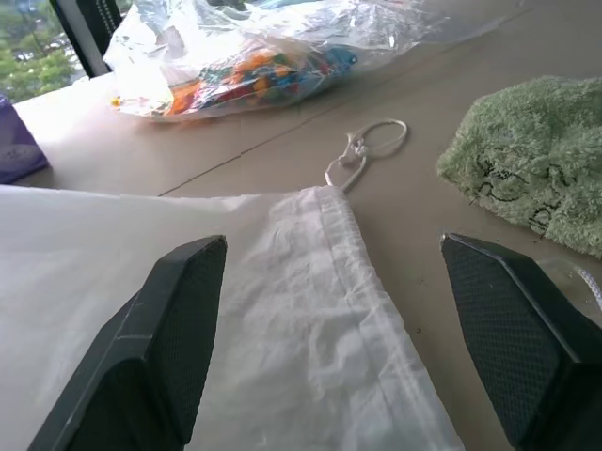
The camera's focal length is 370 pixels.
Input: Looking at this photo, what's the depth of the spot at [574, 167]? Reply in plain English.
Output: In camera coordinates, the spot at [574, 167] has a depth of 16.6 cm.
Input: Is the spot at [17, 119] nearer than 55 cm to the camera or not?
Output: Yep
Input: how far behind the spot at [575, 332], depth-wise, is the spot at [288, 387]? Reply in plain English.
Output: The depth of the spot at [288, 387] exceeds that of the spot at [575, 332] by 6.9 cm.
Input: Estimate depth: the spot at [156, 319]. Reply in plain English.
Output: From the lens, the spot at [156, 319] is about 6.2 cm away.
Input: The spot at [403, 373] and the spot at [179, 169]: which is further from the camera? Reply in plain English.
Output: Of the spot at [403, 373] and the spot at [179, 169], the more distant from the viewpoint is the spot at [179, 169].
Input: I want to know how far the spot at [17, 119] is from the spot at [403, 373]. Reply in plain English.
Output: The distance from the spot at [17, 119] to the spot at [403, 373] is 36.8 cm.
